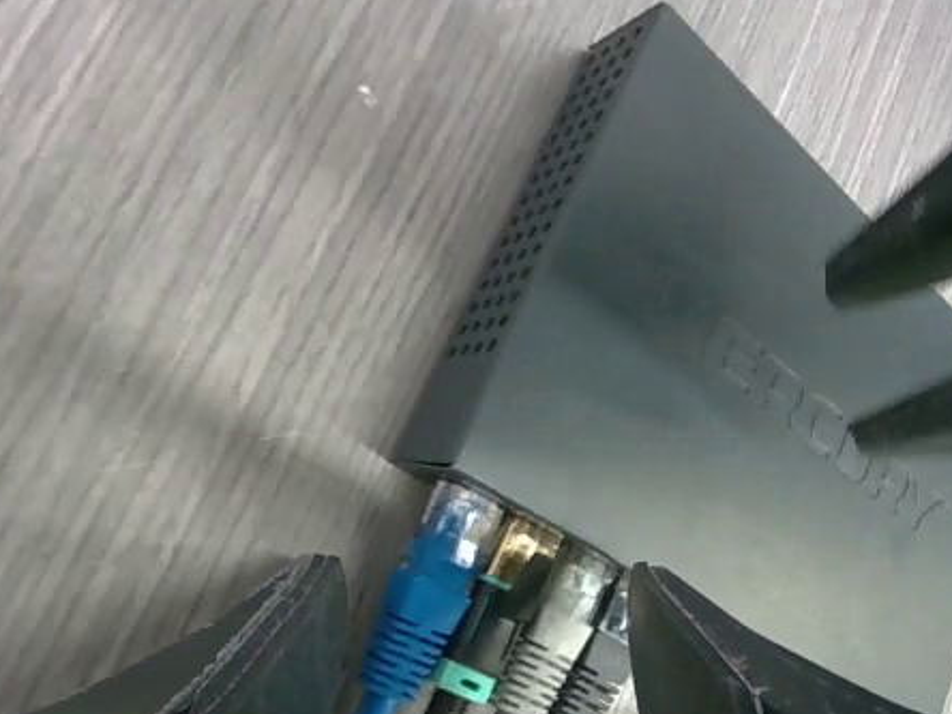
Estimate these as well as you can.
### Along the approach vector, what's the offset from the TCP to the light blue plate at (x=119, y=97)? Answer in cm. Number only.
No light blue plate visible.

### How far in front of the tool tip does the switch at (x=715, y=387) sit along the tool axis, ignoring sideways offset? Answer in cm. Number only.
4.0

### At which pixel can you see any plugs, and how far away, in cm?
(x=496, y=603), 15.4 centimeters

